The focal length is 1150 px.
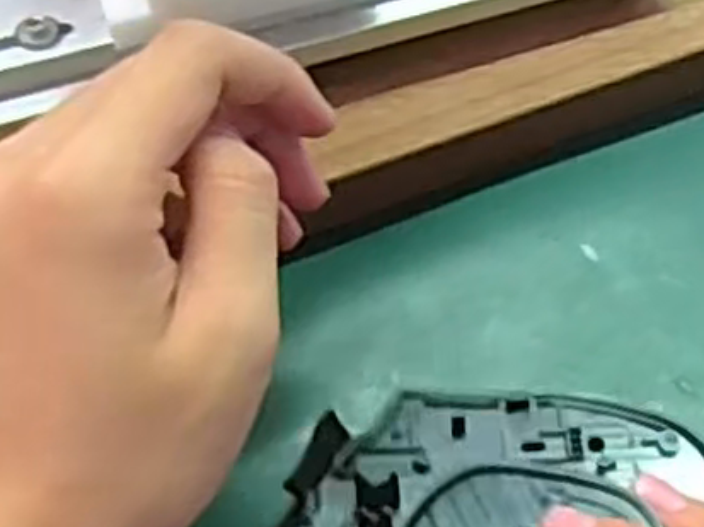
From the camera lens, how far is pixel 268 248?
259mm

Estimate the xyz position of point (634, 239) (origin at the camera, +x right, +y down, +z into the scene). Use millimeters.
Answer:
(92, -7, 368)

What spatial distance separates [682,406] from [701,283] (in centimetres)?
4.7

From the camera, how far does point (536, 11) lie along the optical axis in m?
0.382

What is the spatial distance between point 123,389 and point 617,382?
0.156 meters

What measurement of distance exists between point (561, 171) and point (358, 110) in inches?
2.84

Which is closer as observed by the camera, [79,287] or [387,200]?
[79,287]

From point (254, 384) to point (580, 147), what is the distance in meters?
0.176

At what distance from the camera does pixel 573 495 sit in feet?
1.008

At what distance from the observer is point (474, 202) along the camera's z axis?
38.1 centimetres

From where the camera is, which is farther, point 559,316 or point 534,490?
point 559,316

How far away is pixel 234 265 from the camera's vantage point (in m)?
0.253

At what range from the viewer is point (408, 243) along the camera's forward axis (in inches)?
14.61

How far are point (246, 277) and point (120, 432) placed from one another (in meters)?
0.040

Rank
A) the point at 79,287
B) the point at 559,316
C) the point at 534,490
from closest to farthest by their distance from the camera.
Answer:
the point at 79,287 < the point at 534,490 < the point at 559,316

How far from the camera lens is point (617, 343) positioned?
1.138ft

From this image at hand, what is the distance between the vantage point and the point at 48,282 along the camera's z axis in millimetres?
235

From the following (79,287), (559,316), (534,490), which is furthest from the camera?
(559,316)

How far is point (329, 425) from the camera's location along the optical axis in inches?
12.84

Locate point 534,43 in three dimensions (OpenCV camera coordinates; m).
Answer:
(0.062, -0.075, 0.385)

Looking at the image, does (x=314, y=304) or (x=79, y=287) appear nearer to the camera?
(x=79, y=287)

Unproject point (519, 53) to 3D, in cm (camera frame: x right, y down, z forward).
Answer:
(5.7, -7.1, 38.4)

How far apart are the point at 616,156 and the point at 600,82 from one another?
2.6 cm
